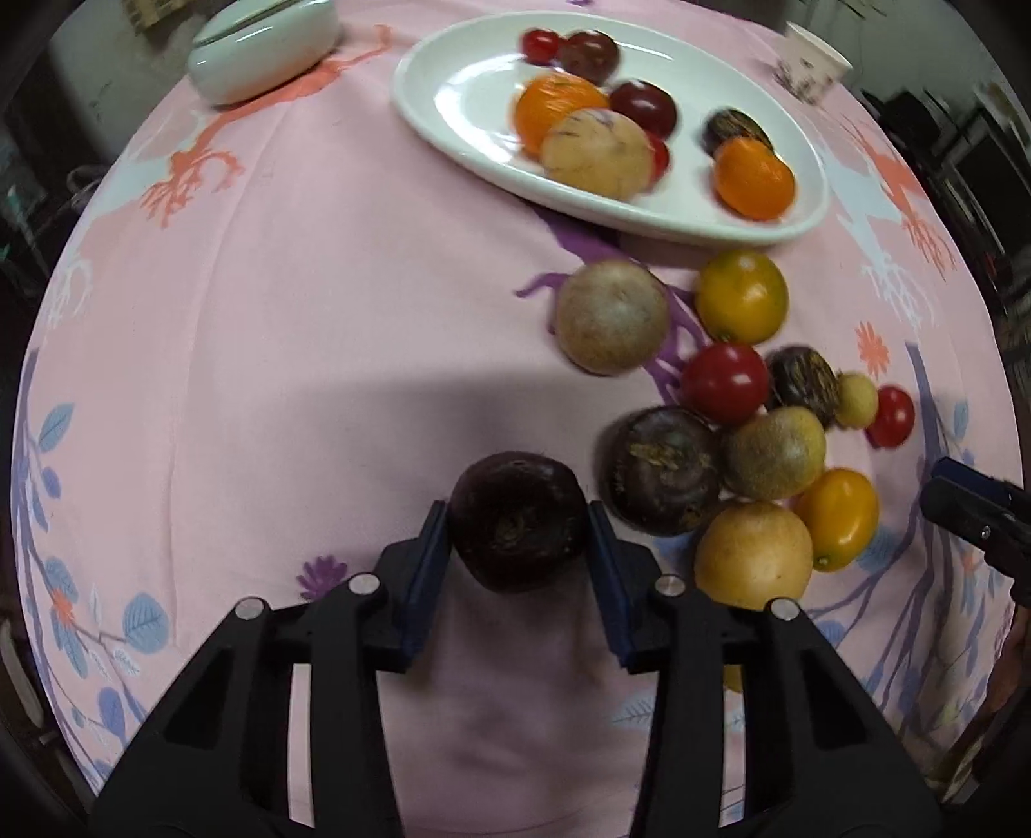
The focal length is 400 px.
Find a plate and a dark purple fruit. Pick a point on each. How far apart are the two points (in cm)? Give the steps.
Plate: at (450, 97), depth ≈ 17.0 cm
Dark purple fruit: at (517, 529), depth ≈ 10.5 cm
Difference across the image ≈ 21.2 cm
Depth difference = 17.0 - 10.5 = 6.5 cm
Straight-line distance = √(difference across the image² + depth difference²) = √(21.2² + 6.5²) = 22.2 cm
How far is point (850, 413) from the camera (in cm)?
12.9
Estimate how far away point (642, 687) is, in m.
0.11
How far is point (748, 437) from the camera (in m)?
0.11
